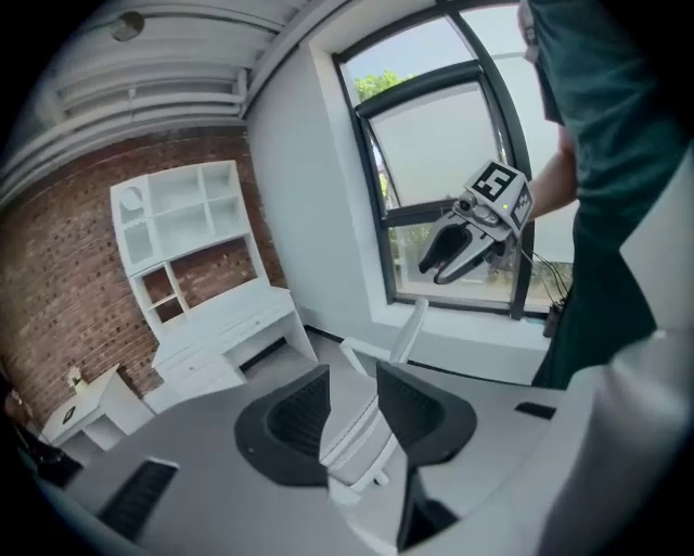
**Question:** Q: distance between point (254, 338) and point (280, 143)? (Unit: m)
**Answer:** 1.825 m

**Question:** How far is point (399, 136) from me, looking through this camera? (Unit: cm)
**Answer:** 88.3 cm

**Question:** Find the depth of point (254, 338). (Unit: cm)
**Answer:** 150.1 cm

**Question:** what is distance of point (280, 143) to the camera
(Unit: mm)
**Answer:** 1041 mm

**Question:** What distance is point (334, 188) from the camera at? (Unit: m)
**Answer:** 0.916 m

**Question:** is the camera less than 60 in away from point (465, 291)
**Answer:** yep

